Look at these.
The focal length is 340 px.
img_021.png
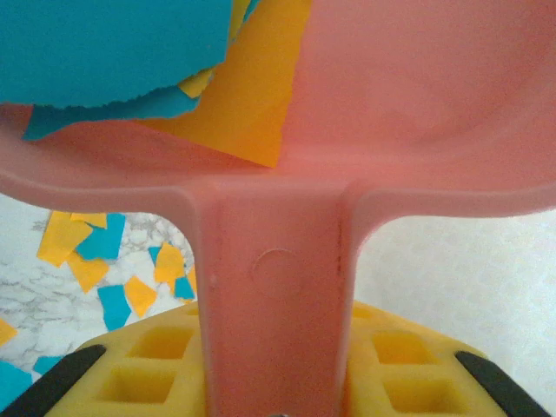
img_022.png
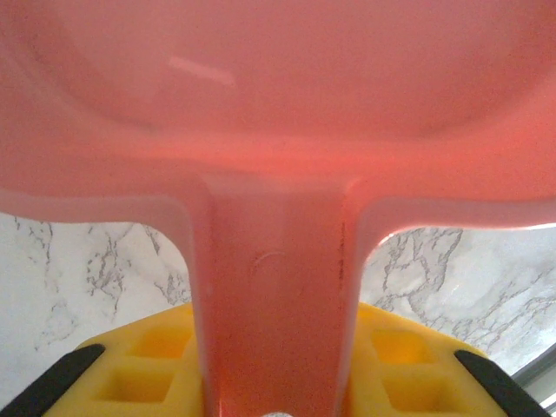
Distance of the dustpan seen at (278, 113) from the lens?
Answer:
3.2 inches
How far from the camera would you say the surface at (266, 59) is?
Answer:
3.1 inches
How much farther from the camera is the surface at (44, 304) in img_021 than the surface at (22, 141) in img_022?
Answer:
11.8 inches
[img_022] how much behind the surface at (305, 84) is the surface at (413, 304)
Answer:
2.6 inches
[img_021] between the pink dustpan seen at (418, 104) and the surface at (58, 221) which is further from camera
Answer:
the surface at (58, 221)
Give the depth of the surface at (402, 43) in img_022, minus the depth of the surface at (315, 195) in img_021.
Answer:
0.8 inches
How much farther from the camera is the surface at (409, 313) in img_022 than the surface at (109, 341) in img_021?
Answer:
3.3 inches
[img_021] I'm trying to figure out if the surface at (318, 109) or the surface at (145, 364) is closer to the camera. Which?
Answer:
the surface at (145, 364)
